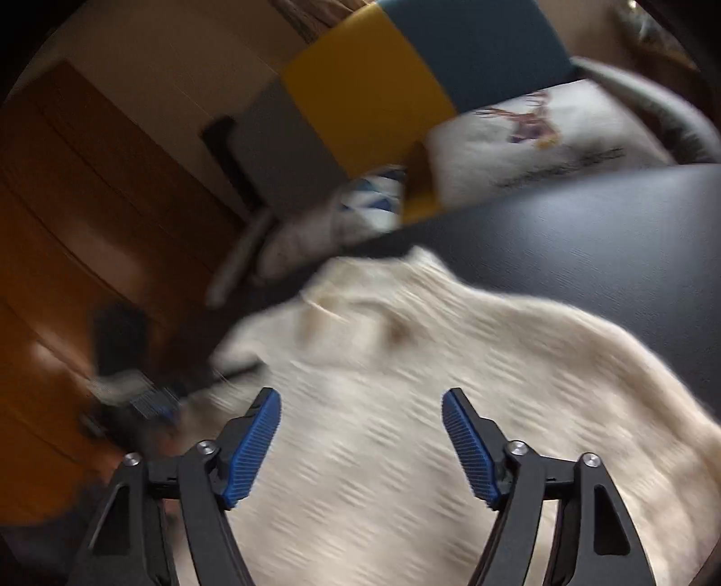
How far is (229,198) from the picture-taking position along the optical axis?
4.738 feet

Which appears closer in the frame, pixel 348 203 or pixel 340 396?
pixel 340 396

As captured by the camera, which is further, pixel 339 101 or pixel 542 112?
pixel 339 101

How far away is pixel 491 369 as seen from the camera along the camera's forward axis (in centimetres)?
15.4

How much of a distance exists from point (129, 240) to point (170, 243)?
0.25 meters

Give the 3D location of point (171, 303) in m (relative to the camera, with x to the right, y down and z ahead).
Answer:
(-0.939, -0.061, 1.184)

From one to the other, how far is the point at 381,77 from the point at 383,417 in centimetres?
84.1

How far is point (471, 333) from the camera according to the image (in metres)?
0.17

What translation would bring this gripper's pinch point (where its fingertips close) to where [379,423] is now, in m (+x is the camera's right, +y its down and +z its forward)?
(0.014, 0.034, 0.044)

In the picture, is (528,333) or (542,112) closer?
(528,333)

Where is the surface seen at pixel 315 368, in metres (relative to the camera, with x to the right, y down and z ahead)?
(-0.036, 0.046, 0.238)

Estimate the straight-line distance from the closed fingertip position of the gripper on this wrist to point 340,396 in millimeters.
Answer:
81

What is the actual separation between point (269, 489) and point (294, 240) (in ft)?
2.22

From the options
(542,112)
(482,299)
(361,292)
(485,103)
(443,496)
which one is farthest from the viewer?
(485,103)

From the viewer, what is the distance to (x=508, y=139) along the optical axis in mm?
431

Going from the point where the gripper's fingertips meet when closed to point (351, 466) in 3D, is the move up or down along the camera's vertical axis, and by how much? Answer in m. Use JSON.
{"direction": "down", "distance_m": 0.063}

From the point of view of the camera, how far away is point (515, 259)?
0.642ft

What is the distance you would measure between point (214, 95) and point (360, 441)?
4.981 ft

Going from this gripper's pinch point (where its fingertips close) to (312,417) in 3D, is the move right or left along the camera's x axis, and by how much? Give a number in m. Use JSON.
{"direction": "left", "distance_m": 0.036}

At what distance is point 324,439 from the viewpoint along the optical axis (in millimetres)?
190

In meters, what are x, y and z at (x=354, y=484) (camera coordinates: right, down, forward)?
(-0.001, 0.108, 0.156)

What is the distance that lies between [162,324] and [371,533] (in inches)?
54.68

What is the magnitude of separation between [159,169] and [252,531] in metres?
1.73

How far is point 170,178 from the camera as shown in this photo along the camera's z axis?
118.4 cm

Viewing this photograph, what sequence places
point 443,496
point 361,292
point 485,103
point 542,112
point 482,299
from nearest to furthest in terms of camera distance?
point 443,496
point 482,299
point 361,292
point 542,112
point 485,103

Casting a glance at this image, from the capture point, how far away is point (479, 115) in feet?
1.63

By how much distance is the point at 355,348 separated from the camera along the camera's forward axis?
0.731ft
